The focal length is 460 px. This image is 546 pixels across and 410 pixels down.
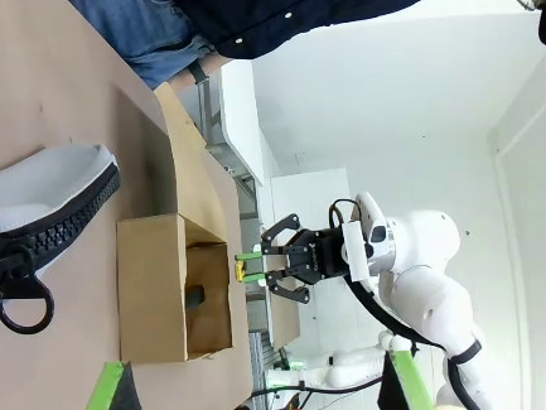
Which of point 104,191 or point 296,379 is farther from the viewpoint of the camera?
point 296,379

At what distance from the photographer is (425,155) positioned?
349.3cm

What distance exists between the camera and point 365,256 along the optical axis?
0.602m

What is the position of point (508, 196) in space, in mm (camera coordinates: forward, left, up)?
(3287, -1869, 86)

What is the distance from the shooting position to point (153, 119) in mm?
724

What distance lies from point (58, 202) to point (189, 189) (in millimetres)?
313

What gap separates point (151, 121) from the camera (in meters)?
0.722

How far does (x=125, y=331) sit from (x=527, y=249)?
3277 mm

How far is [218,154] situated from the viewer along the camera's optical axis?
1.406 m

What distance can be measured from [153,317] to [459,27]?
7.408 ft

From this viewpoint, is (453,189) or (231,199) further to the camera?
(453,189)

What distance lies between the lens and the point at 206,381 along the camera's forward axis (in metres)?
0.799

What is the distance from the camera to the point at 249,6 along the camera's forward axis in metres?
0.683

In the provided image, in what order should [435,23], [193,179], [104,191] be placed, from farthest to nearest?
[435,23] → [193,179] → [104,191]

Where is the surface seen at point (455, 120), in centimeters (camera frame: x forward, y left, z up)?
(318.8, -136.8, 63.2)

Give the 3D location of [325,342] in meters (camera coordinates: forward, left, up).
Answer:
(3.124, -0.388, -0.967)

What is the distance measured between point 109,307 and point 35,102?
252mm

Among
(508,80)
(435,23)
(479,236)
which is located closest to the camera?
(435,23)

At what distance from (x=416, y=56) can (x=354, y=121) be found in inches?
32.63

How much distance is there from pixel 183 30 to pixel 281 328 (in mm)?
1883

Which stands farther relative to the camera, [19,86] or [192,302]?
[192,302]

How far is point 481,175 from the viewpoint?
3.410m

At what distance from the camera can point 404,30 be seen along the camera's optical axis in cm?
221.4
